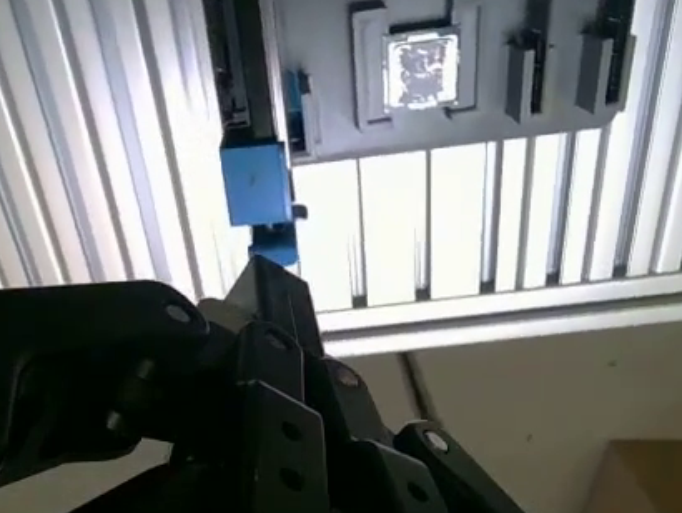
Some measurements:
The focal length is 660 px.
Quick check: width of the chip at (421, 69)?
1.3 in.

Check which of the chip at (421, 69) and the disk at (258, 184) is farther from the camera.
The chip.

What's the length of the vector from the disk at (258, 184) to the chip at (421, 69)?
6.2 in.

